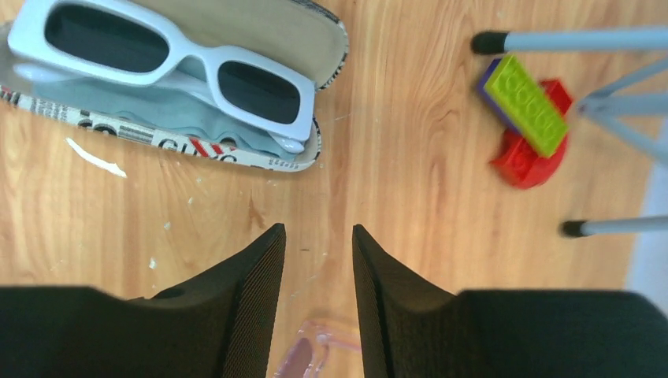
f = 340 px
How far to the left or right of where the gripper is pointing is the light blue cloth at pixel <161, 108>? Answer in a sentence.
Answer: The left/right gap between the gripper fingers and the light blue cloth at pixel <161, 108> measures 0.09 m left.
Is the light blue cloth at pixel <161, 108> beyond where the jaws end up after a 0.1 m advance along their pointing direction?
Answer: No
Is the case at pixel <286, 29> still farther away than 0.07 m along the line the tool tip is pointing?
Answer: Yes
Which way is the case at pixel <286, 29> from the gripper, left or right? Answer in a sentence.
Answer: Aligning the TCP with the case at pixel <286, 29> requires a shift to the left.
